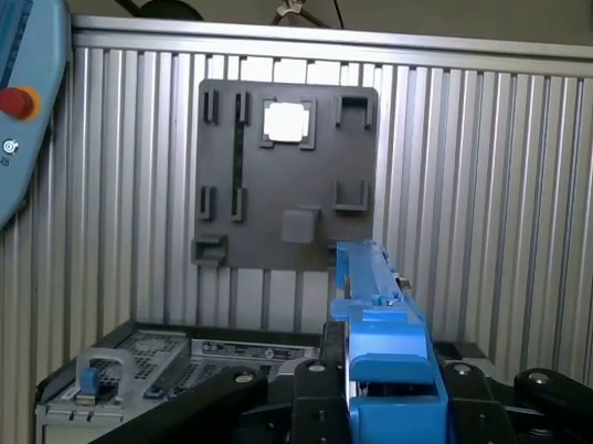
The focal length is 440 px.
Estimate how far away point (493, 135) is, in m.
0.518
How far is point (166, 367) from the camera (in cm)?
42.6
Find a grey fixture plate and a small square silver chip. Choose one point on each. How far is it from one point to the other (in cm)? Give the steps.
Grey fixture plate: pixel (286, 186), depth ≈ 50.5 cm
Small square silver chip: pixel (286, 123), depth ≈ 48.9 cm
Offset across the image ≈ 7.0 cm
Depth offset = 50.5 - 48.9 = 1.6 cm
Straight-line distance = √(offset across the image² + depth offset²) = √(7.0² + 1.6²) = 7.2 cm
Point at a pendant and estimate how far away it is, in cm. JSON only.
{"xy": [14, 143], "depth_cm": 46.6}
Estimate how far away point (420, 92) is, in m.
0.511
